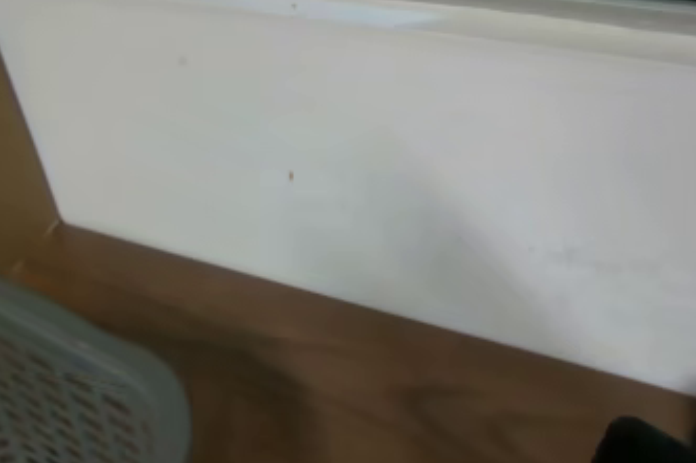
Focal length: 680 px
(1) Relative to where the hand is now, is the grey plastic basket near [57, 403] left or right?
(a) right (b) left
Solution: (b) left
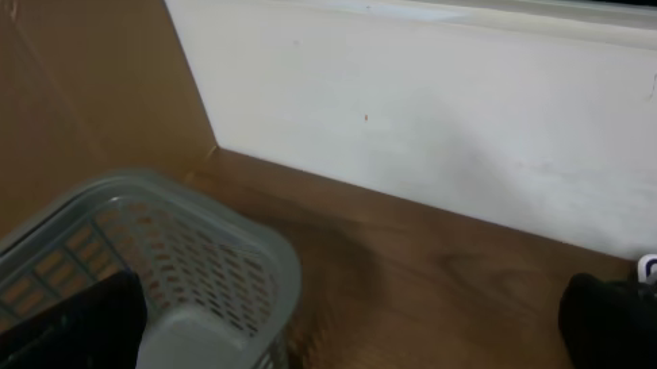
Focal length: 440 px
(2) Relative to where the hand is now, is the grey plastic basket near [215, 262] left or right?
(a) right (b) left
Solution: (b) left
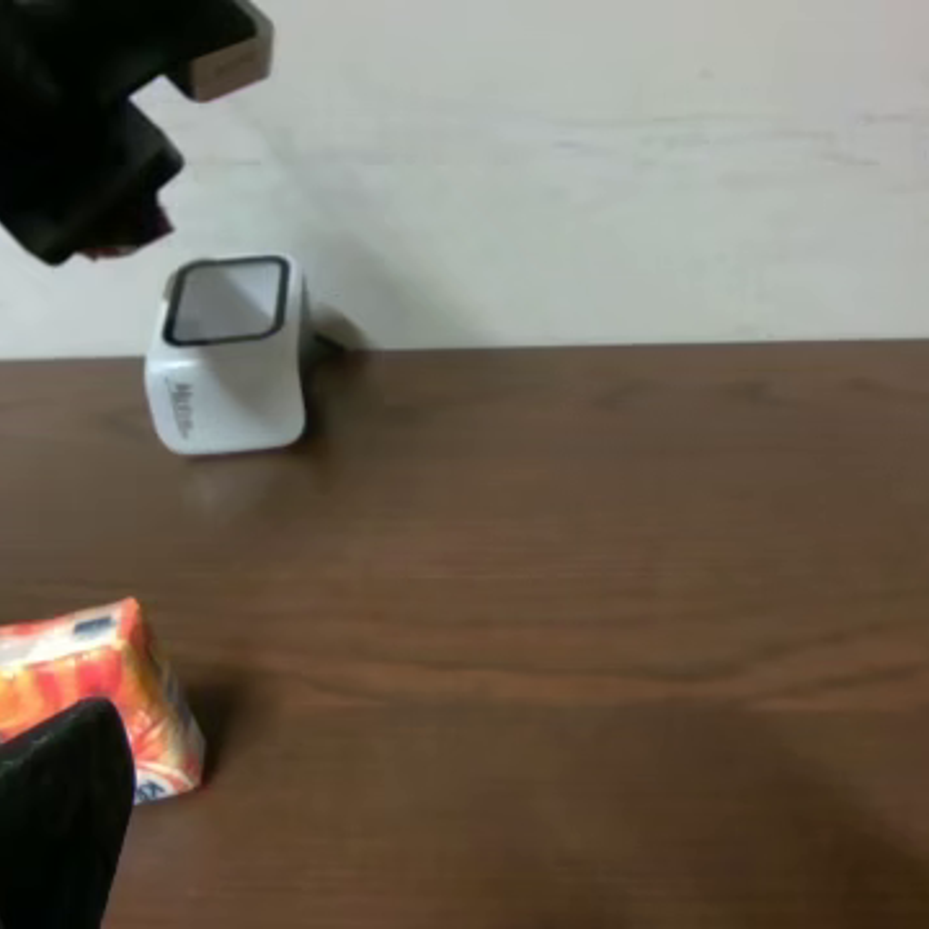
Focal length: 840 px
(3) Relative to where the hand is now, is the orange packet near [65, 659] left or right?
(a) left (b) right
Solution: (a) left
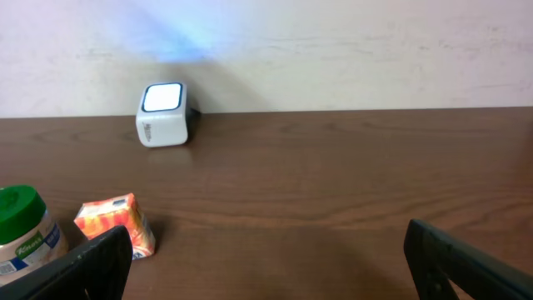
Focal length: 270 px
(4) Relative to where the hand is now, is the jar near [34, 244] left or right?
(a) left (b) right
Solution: (a) left
